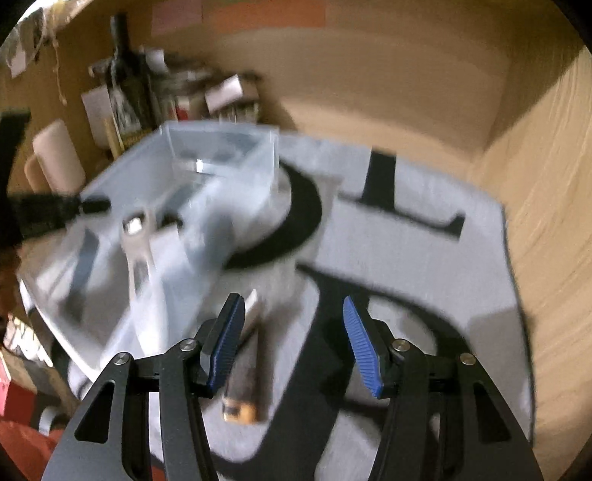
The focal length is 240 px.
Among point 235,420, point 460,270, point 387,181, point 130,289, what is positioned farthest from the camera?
point 387,181

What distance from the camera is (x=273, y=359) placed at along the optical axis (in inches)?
6.04

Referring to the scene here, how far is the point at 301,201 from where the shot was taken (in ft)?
0.871

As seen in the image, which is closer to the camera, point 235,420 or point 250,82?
point 235,420

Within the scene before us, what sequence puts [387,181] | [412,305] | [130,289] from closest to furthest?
[130,289]
[412,305]
[387,181]

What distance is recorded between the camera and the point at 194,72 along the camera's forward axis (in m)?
0.297

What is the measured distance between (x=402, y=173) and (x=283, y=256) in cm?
22.2

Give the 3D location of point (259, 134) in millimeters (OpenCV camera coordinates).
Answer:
(-38, -111, 228)

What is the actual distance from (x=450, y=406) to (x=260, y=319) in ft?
0.483

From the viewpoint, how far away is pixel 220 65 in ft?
1.138

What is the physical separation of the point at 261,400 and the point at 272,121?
0.442 m

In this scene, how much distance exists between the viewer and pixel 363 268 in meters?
0.209

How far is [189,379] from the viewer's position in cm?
6.0

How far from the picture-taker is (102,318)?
0.512 feet

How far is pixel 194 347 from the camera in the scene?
0.073 meters

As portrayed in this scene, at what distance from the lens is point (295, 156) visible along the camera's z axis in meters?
0.330

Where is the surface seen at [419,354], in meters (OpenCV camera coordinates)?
(0.044, 0.040, 0.068)

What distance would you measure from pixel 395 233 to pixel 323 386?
17.0 centimetres

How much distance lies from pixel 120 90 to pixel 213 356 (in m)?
0.392

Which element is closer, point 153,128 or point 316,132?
point 153,128

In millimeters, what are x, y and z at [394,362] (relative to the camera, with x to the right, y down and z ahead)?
(35, 43, 70)

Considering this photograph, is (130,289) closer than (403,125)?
Yes

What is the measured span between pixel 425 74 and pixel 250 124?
31.0 centimetres
